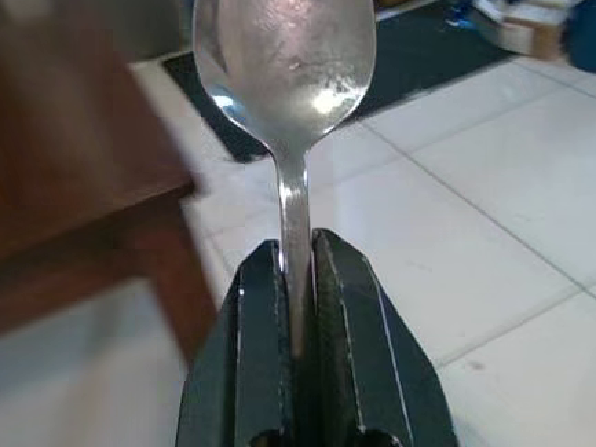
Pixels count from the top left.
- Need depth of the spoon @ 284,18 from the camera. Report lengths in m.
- Its depth is about 0.116m.
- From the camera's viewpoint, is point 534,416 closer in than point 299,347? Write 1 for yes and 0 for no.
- 0
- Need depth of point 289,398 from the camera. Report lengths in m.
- I'd estimate 0.072m.
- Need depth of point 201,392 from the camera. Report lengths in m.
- About 0.073m from the camera.
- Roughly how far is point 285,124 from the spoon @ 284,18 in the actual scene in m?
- That's roughly 0.022m.
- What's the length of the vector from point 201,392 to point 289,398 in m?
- Around 0.012m, point to point.
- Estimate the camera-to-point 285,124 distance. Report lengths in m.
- Maybe 0.119m.
